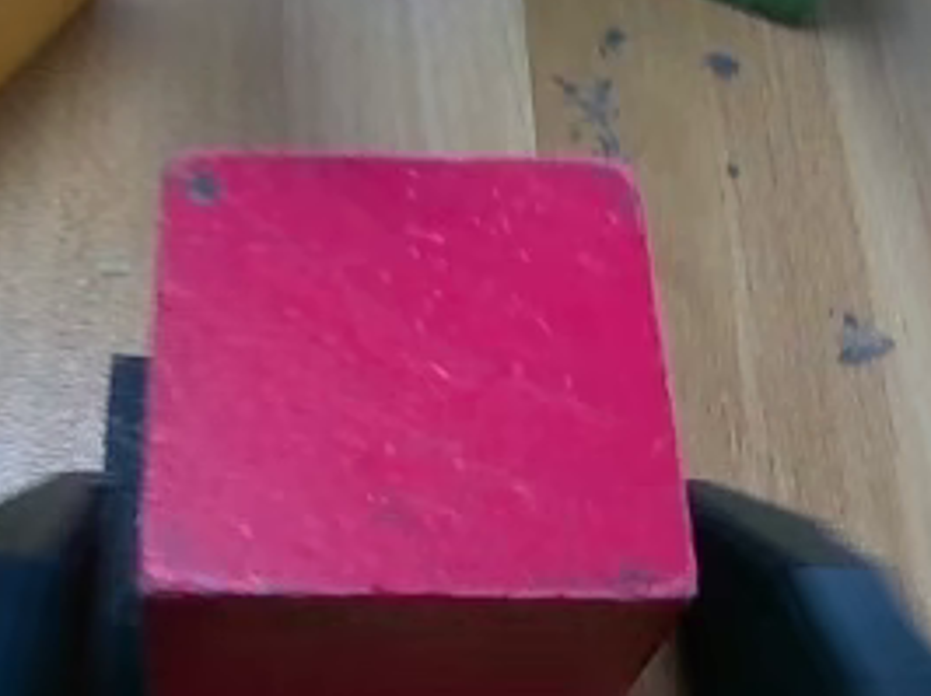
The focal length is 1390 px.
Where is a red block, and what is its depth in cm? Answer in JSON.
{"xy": [418, 547], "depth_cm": 10.0}
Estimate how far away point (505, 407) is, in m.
0.105
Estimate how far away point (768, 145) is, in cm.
17.0
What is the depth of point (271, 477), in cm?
10.2
